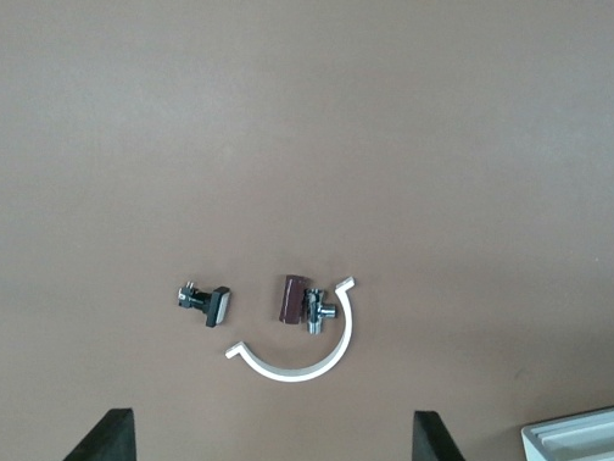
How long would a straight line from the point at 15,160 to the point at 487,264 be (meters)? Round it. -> approx. 0.64m
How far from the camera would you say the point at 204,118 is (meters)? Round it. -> approx. 0.61m
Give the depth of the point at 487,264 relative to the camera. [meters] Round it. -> approx. 0.63m
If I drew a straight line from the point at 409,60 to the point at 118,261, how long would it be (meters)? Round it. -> approx. 0.46m
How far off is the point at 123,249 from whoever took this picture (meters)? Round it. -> approx. 0.63m
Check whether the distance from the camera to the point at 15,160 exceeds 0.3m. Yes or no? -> yes
